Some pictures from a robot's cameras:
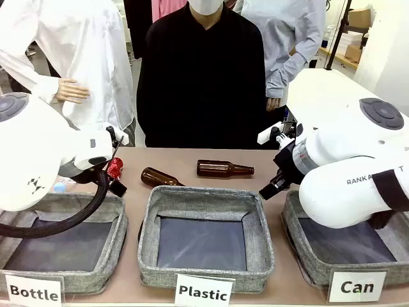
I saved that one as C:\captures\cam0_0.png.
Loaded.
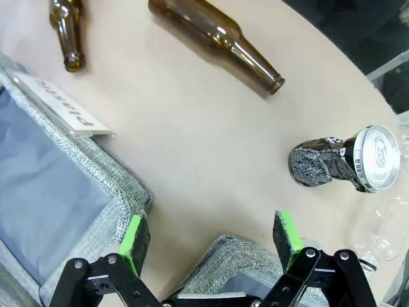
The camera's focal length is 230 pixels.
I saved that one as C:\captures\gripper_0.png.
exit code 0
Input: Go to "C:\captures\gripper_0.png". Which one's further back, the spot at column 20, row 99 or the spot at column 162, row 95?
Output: the spot at column 162, row 95
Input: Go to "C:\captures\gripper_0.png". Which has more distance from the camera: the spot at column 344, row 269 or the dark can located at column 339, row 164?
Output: the dark can located at column 339, row 164
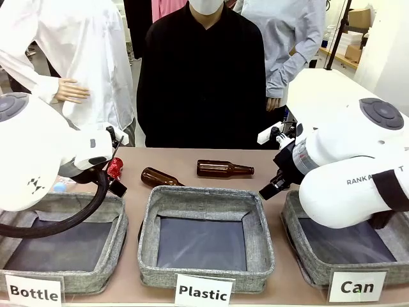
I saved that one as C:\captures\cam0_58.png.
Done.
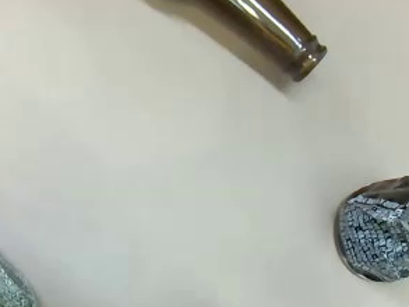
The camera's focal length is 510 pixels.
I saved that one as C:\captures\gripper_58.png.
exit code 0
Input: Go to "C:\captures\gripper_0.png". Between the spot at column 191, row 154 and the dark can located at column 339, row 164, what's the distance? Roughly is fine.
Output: roughly 16cm
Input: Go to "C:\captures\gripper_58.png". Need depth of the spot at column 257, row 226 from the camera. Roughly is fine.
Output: roughly 27cm
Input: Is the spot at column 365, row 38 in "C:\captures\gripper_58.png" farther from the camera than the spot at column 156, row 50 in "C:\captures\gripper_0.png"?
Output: yes
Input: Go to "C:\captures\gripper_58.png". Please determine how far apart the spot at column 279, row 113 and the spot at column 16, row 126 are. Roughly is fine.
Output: roughly 15cm
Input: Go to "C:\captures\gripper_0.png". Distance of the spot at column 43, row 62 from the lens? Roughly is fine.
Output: roughly 24cm
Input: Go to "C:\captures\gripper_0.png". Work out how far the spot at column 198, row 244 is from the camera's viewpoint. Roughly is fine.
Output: roughly 25cm
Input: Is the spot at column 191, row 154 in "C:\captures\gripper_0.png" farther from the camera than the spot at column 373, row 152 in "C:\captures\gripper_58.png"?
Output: no
